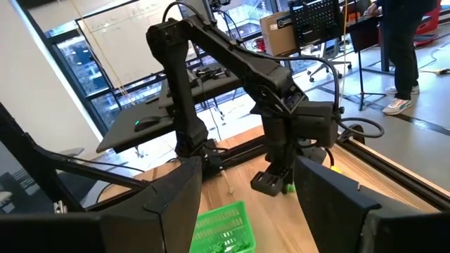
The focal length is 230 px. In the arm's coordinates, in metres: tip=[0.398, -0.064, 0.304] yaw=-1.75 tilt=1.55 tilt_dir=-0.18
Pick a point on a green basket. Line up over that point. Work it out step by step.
Green basket: at (222, 225)
Spot straight below the gripper: below the image
Offset right in the image ≈ -0.114 m
Offset up in the image ≈ 0.260 m
Image right, in the arm's axes = (cos(yaw), sin(yaw)) = (cos(-1.75), sin(-1.75)) = (-0.178, -0.984)
Image up, in the arm's axes = (-sin(yaw), cos(yaw)) = (0.984, -0.178)
Move = offset right × image right + offset up × image up = -0.114 × (-0.178, -0.984) + 0.260 × (0.984, -0.178) = (0.276, 0.066) m
Goal = tip + move = (0.398, -0.064) + (0.276, 0.066) = (0.674, 0.002) m
Length of the move = √(0.276² + 0.066²) = 0.284 m
Lined up to begin with (within 0.02 m)? 0.284 ≥ 0.02, so no
